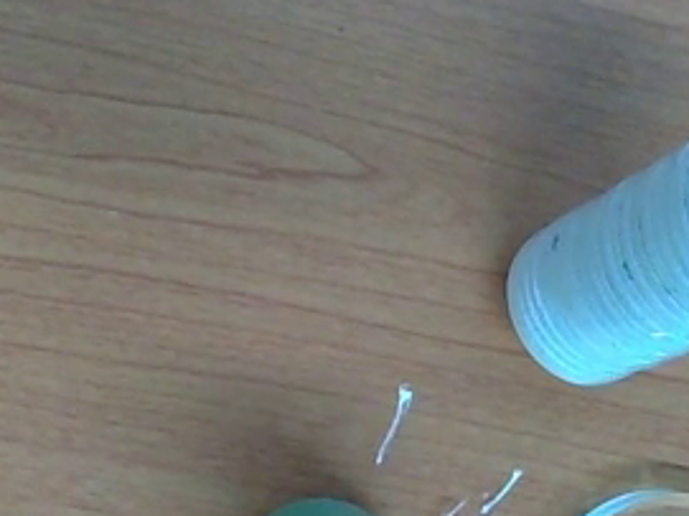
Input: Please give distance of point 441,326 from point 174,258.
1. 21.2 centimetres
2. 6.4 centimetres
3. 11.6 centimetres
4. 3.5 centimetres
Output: 2
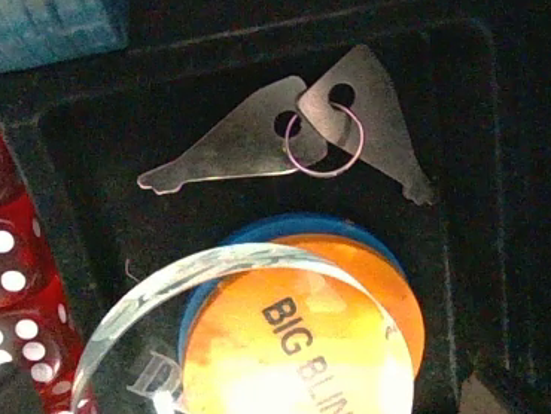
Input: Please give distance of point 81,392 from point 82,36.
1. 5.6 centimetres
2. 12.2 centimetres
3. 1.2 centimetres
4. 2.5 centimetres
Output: 1
